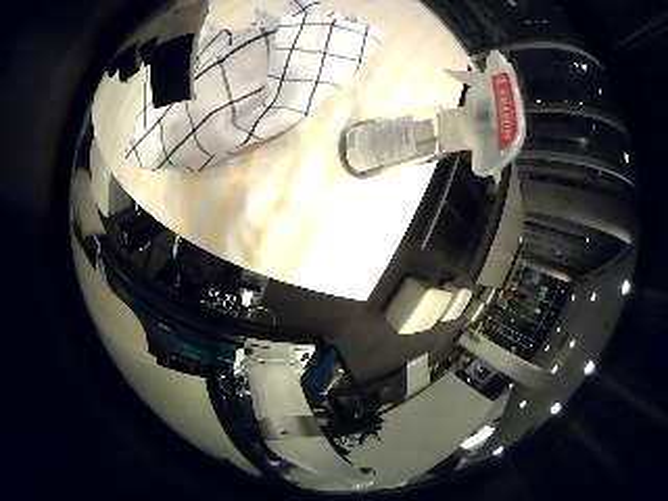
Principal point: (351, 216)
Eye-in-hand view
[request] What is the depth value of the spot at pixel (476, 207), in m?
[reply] about 1.846 meters
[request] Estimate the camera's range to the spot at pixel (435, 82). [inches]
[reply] about 13.5 inches
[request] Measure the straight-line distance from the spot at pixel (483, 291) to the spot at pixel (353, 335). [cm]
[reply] about 384.4 centimeters
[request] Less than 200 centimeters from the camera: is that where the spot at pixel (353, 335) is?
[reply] yes
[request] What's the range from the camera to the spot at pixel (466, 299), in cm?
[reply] about 175.4 centimeters
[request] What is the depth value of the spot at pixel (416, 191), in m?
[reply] about 0.356 meters
